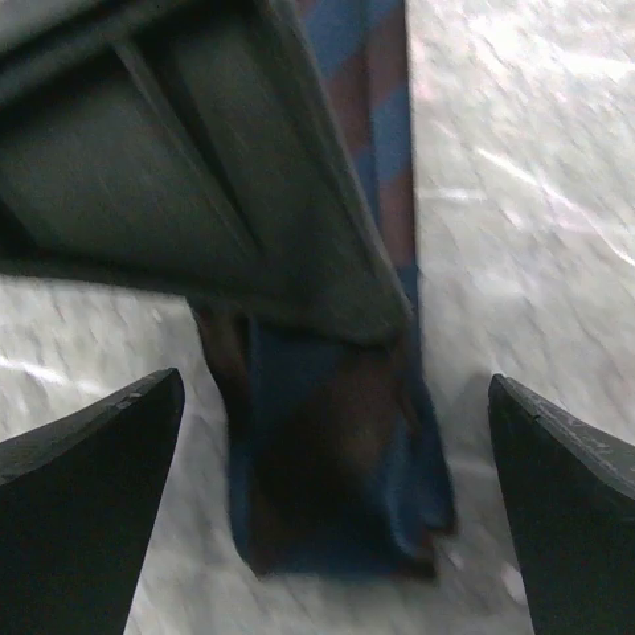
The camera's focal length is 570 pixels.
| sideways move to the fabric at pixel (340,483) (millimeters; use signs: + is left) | -2 |
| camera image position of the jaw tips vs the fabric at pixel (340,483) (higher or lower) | higher |
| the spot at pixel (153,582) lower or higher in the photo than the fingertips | lower |
